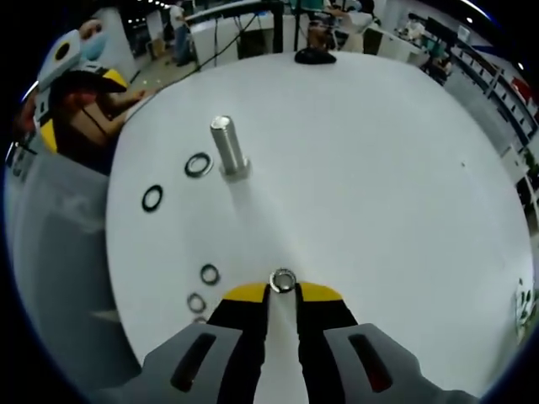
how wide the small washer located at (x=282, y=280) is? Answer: 2.1 centimeters
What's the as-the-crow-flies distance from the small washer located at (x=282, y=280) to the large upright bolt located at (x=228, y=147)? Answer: Close to 11.8 centimeters.
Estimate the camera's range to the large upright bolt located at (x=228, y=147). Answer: Depth: 14.3 centimeters.
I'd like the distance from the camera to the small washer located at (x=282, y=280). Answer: Its depth is about 13.2 centimeters.
